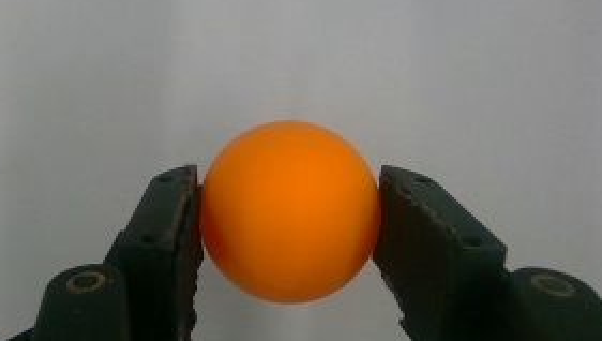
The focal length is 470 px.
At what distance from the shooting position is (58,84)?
0.17m

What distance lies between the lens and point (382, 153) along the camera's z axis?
0.567ft

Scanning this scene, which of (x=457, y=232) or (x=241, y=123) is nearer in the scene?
(x=457, y=232)

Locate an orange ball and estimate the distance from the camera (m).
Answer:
(288,209), 0.079 m

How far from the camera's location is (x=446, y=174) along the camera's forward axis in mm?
173

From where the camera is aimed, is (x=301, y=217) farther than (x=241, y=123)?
No

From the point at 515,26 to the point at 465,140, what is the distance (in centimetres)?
4.5

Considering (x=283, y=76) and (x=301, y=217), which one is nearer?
(x=301, y=217)

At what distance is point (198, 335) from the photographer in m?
0.17

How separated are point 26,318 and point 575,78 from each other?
21.9 centimetres

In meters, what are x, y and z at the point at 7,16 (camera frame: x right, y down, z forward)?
(-0.115, -0.061, 0.171)

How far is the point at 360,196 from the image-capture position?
0.09 metres

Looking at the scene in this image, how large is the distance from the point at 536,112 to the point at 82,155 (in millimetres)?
167

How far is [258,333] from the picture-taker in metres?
0.17

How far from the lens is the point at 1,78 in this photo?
16.9 centimetres

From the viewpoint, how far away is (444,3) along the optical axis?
17.8 centimetres

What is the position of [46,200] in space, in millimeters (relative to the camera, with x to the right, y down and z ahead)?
(-97, 11, 166)

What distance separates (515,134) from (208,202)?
0.13 m
